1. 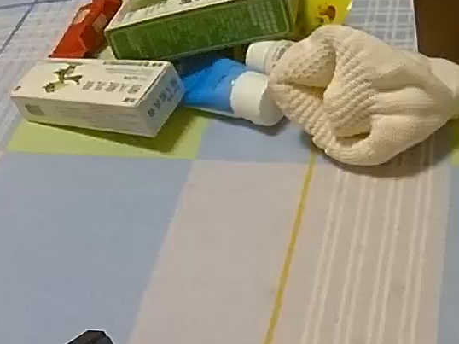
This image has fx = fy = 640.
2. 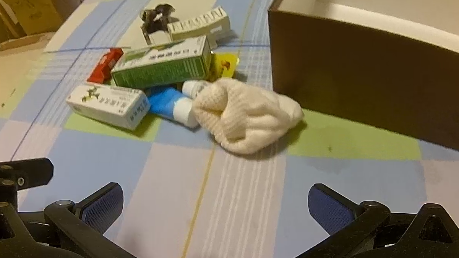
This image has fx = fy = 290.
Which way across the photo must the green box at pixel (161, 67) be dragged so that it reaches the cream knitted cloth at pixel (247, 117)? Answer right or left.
right

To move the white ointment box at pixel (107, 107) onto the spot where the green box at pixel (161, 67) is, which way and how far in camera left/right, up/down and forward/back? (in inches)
2.5 to the right, 1.8 up and 0.2 forward

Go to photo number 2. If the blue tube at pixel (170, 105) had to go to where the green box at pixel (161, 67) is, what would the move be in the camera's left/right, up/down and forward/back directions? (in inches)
0.5 to the left, 1.7 up and 0.2 forward

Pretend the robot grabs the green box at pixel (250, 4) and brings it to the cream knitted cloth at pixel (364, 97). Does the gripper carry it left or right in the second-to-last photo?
right

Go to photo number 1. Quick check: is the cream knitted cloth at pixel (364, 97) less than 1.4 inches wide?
no

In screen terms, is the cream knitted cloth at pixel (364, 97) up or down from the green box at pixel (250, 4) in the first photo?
down

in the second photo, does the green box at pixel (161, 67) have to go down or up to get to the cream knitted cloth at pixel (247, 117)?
down

